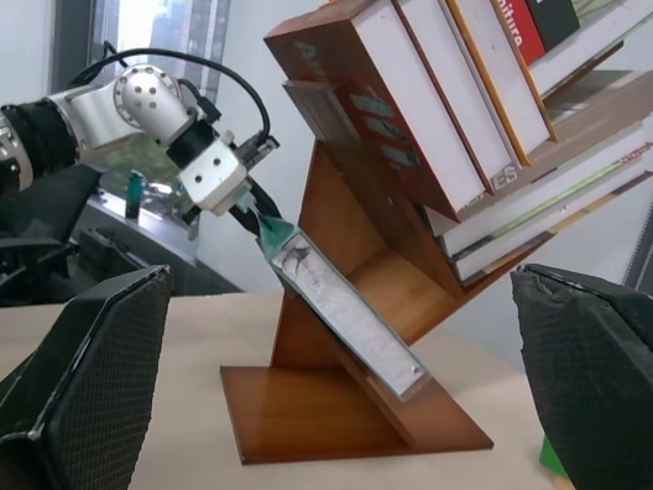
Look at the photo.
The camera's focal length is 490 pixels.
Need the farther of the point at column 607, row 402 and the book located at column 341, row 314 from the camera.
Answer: the book located at column 341, row 314
